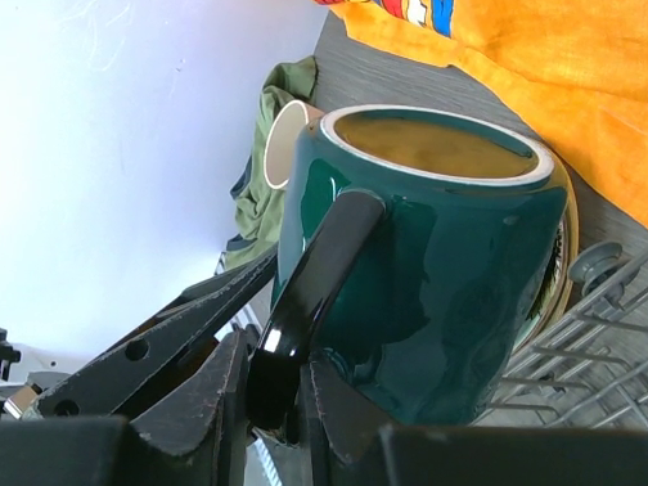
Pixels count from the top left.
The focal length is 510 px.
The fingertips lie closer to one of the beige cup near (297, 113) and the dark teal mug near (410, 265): the dark teal mug.
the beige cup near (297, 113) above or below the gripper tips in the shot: Above.
